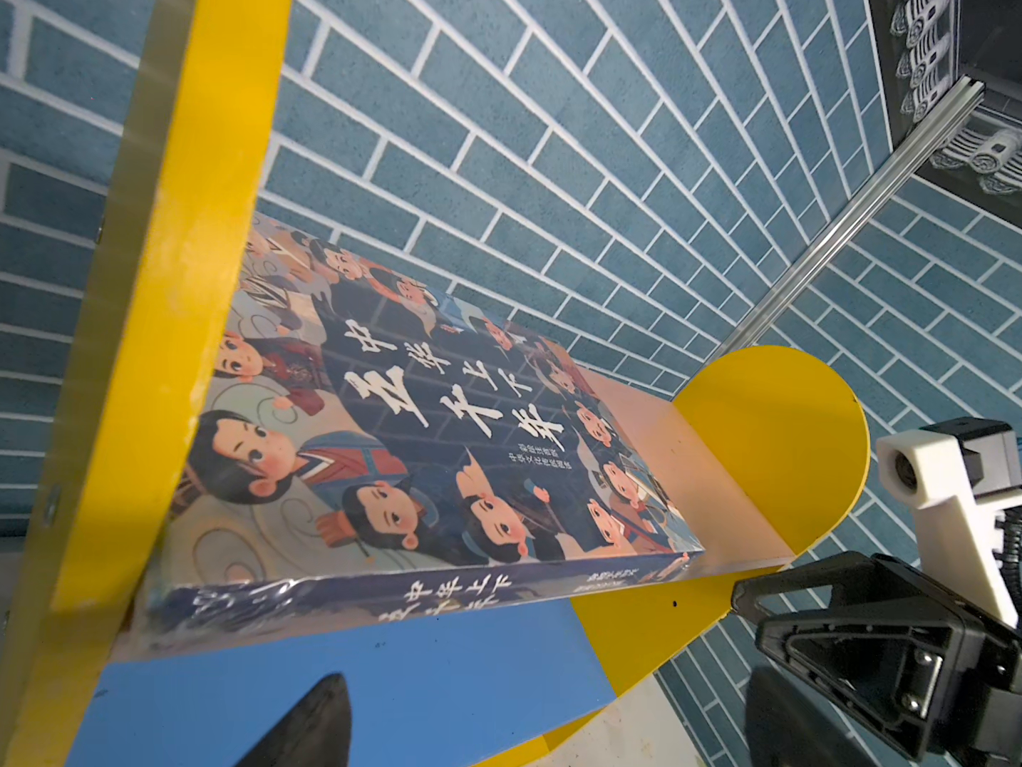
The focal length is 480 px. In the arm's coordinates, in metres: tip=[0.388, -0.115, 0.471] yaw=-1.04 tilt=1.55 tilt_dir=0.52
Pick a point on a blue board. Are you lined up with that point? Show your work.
Blue board: pixel (462, 683)
Spot straight below the gripper: (469, 761)
Gap right in the image ≈ 0.131 m
Gap up in the image ≈ 0.229 m
Image right, in the arm's axes = (cos(yaw), sin(yaw)) = (cos(-1.04), sin(-1.04)) = (0.506, -0.862)
Image up, in the arm's axes = (-sin(yaw), cos(yaw)) = (0.862, 0.506)
Move = gap right * image right + gap up * image up = 0.131 * (0.506, -0.862) + 0.229 * (0.862, 0.506) = (0.264, 0.003) m
New position = tip + move = (0.388, -0.115) + (0.264, 0.003) = (0.652, -0.112) m
Length of the move = sqrt(0.264^2 + 0.003^2) = 0.264 m
Lined up (within 0.02 m)? 0.264 >= 0.02, so no
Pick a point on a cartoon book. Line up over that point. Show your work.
Cartoon book: pixel (415, 470)
Spot straight below the gripper: (469, 761)
Gap right in the image ≈ -0.033 m
Gap up in the image ≈ 0.074 m
Image right, in the arm's axes = (cos(yaw), sin(yaw)) = (cos(-1.04), sin(-1.04)) = (0.506, -0.862)
Image up, in the arm's axes = (-sin(yaw), cos(yaw)) = (0.862, 0.506)
Move = gap right * image right + gap up * image up = -0.033 * (0.506, -0.862) + 0.074 * (0.862, 0.506) = (0.047, 0.066) m
New position = tip + move = (0.388, -0.115) + (0.047, 0.066) = (0.435, -0.049) m
Length of the move = sqrt(0.047^2 + 0.066^2) = 0.081 m
Lined up already (within 0.02 m)? 0.081 >= 0.02, so no
